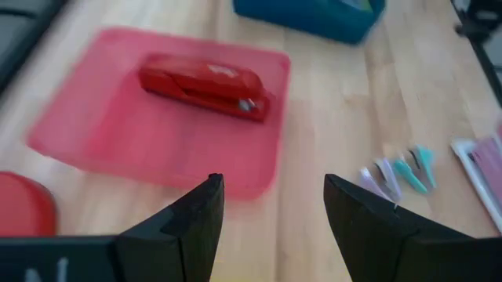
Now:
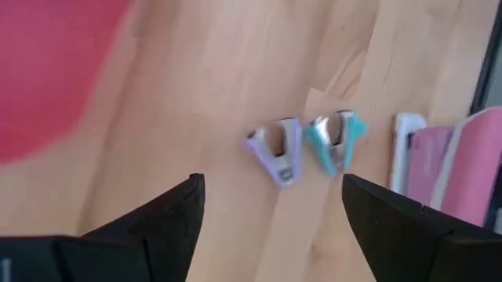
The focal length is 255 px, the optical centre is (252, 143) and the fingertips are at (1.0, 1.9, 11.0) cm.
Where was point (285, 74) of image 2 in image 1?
[364, 137]
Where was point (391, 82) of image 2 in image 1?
[433, 126]
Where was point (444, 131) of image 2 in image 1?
[491, 141]
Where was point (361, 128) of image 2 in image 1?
[429, 155]
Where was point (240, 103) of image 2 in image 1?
[346, 158]
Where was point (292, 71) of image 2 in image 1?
[367, 135]
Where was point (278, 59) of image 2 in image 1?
[357, 131]
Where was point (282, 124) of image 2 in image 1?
[376, 164]
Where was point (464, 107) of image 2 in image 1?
out of view
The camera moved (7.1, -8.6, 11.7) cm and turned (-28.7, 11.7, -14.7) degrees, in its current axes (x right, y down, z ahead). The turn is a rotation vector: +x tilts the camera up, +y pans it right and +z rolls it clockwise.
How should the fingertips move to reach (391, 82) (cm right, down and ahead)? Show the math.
In image 1: (433, 126)
Lens distortion: small
Corrected for the turn = (433, 126) rotated by (28.7, -11.7, 14.7) degrees = (394, 38)
Parallax in y = 38 - 82 = -44 px
Pixels from centre = 38 - 143 = -105 px
Depth = (focal length * move down - pixels from centre * move ahead) / parallax = (255 * (-8.6) - (-105) * 11.7) / (-44) = (-2193 - (-1228.5)) / (-44) = -964.5 / (-44) = 21.9 cm
Right of the camera = (x - centre x) * depth / focal length = (391 - 252) * 21.9 / 255 = 11.9 cm
Down from the camera = (y - centre y) * depth / focal length = (82 - 143) * 21.9 / 255 = -5.2 cm
From the fingertips = (right, down, depth) - fingertips = (11.9, -5.2, 21.9) - (1.0, 1.9, 11.0) = (10.9, -7.1, 10.9) cm
If I closed now, would that point be between the fingertips? no
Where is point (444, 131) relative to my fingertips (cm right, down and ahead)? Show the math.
In image 1: (491, 141)
Lens distortion: small
Corrected for the turn = (491, 141) rotated by (28.7, -11.7, 14.7) degrees = (429, 67)
Parallax in y = 67 - 131 = -64 px
Pixels from centre = 67 - 143 = -76 px
Depth = (focal length * move down - pixels from centre * move ahead) / parallax = (255 * (-8.6) - (-76) * 11.7) / (-64) = (-2193 - (-889.2)) / (-64) = -1303.8 / (-64) = 20.4 cm
Right of the camera: about 15.6 cm
Down from the camera: about -1.0 cm
From the fingertips = (right, down, depth) - fingertips = (15.6, -1.0, 20.4) - (1.0, 1.9, 11.0) = (14.6, -2.9, 9.4) cm
If I closed now, would that point be between the fingertips? no
